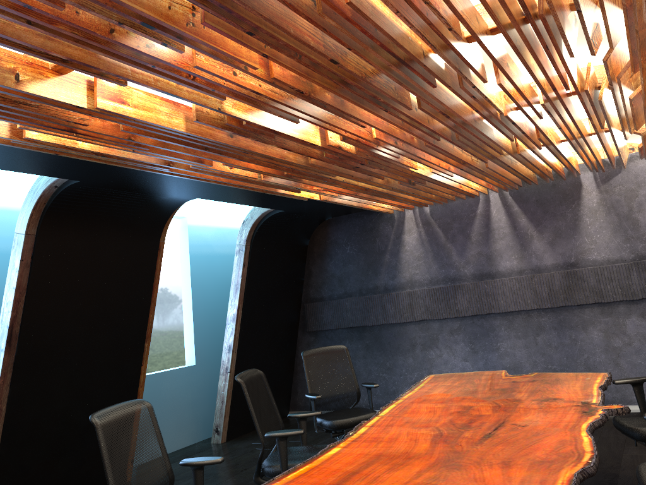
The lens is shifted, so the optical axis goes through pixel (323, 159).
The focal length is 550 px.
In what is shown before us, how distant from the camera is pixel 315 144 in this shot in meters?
4.44

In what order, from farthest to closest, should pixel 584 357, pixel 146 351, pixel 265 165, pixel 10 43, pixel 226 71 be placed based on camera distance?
pixel 584 357 > pixel 146 351 > pixel 265 165 > pixel 226 71 > pixel 10 43

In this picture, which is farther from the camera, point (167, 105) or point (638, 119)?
point (638, 119)

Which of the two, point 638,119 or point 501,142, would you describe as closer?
point 638,119

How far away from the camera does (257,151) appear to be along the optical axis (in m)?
4.44

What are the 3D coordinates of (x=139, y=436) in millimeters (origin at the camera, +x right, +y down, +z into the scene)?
(-1138, 1711, 3425)

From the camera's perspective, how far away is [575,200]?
24.2 feet

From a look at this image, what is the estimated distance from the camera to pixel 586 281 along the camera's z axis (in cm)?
713

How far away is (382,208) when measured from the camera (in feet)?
26.9

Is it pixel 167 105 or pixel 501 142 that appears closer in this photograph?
pixel 167 105

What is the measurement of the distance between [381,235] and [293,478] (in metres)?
5.97

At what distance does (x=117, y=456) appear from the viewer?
3.17 meters

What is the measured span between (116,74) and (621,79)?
305 cm

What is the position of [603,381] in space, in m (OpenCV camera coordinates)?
(2.26, 1.79, 4.46)

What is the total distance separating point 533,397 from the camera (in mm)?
4160

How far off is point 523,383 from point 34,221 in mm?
4714

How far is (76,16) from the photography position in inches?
91.6

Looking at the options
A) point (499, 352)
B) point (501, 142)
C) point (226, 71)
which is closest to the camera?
point (226, 71)

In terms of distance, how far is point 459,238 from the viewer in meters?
8.09

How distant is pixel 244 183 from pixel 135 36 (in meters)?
3.10

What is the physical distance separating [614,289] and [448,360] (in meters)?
2.42

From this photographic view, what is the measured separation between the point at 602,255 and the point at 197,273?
582 cm

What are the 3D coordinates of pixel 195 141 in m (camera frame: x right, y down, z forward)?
(-0.94, -0.13, 4.05)
